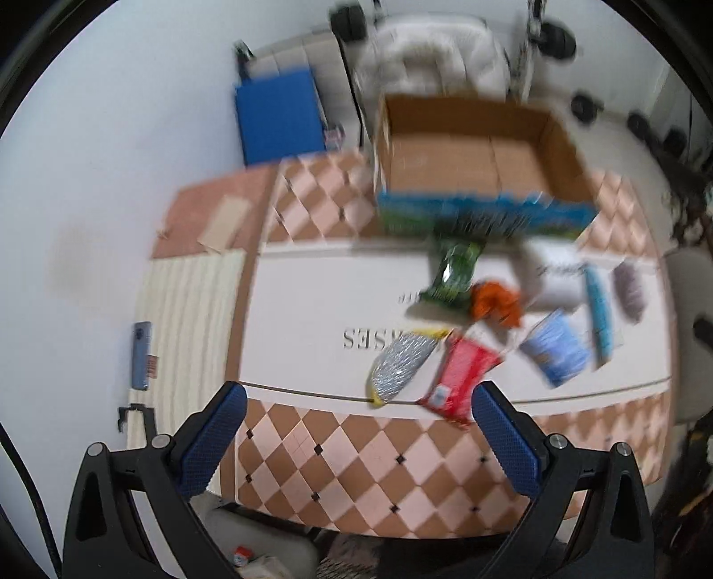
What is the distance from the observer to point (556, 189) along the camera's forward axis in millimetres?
359

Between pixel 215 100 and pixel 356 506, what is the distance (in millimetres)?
1115

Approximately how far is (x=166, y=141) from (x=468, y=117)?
0.725 metres

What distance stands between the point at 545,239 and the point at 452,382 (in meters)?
0.239

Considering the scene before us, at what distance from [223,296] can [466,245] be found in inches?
15.76

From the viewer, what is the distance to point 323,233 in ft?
1.417

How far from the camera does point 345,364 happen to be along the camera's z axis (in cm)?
36.8

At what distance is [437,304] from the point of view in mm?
352

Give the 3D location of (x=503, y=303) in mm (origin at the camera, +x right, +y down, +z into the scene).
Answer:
(177, 1, 300)

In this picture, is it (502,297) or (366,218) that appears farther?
(366,218)

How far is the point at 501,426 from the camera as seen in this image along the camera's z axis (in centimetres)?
8.5

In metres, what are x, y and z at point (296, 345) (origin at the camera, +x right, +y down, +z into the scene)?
(-0.090, 0.063, 0.389)

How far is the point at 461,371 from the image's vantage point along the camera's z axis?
31.3cm

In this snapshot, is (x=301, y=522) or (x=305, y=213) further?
(x=305, y=213)

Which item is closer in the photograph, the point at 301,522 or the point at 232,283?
the point at 301,522

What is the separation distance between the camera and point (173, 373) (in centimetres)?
42.2

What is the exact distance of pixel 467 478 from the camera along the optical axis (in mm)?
291

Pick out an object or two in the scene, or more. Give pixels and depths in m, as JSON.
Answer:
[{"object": "cardboard box", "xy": [476, 165], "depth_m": 0.403}]
